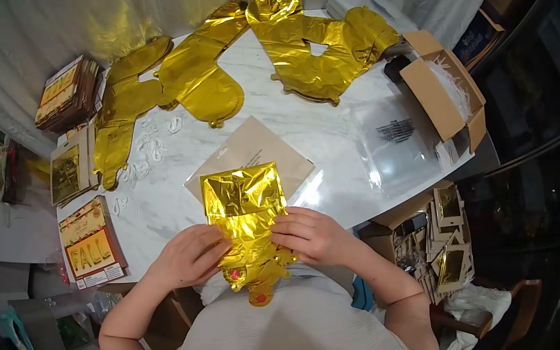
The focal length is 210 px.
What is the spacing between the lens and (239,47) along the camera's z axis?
461 millimetres

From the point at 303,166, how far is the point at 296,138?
59mm

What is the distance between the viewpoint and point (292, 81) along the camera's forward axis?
43.7cm

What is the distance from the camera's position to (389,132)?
0.429 meters

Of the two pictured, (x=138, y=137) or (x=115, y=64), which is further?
(x=115, y=64)

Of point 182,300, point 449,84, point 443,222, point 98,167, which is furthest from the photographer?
point 443,222

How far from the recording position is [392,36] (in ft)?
1.318

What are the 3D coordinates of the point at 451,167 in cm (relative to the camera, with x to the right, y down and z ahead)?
(44.9, -0.7, 42.6)

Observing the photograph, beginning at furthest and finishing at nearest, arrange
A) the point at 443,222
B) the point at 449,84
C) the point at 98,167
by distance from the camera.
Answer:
1. the point at 443,222
2. the point at 449,84
3. the point at 98,167

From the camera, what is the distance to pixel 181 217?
1.209ft

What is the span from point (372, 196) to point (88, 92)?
72.6 cm

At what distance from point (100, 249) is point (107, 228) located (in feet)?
0.187

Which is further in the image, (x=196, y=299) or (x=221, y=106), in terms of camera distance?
(x=196, y=299)

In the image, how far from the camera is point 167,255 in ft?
0.951

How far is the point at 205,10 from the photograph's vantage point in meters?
0.437

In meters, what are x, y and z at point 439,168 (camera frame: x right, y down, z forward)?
(0.396, -0.006, 0.420)

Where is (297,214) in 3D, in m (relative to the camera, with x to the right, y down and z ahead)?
(0.029, 0.065, 0.344)

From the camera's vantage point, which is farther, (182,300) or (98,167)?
(182,300)

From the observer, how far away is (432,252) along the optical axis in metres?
0.634

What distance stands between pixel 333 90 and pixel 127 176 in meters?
0.493

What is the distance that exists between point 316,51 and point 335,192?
0.348 meters

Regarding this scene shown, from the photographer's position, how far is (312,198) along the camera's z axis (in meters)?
0.387

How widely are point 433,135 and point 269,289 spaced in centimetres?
50.8
